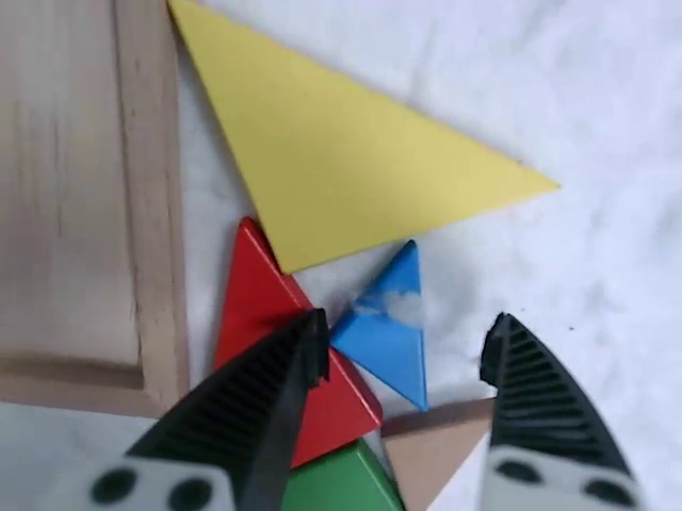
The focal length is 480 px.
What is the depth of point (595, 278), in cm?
12.8
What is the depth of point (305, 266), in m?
0.120
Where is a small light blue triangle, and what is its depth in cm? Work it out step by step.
Position in the image: (393, 325)
Endpoints: (331, 330), (422, 325)
Apparent size = √((422 - 331)² + (330 - 325)²) = 91 px
Physical size ≈ 2.4 cm
Depth = focal length · physical size / apparent size = 480 · 2.4 / 91 = 12.7 cm
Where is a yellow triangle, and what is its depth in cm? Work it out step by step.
Position in the image: (341, 160)
Endpoints: (279, 263), (367, 87)
Apparent size = √((367 - 279)² + (263 - 87)²) = 197 px
Physical size ≈ 4.7 cm
Depth = focal length · physical size / apparent size = 480 · 4.7 / 197 = 11.5 cm
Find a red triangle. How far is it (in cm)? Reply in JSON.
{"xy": [256, 294], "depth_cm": 12.4}
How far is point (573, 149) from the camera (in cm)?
11.8
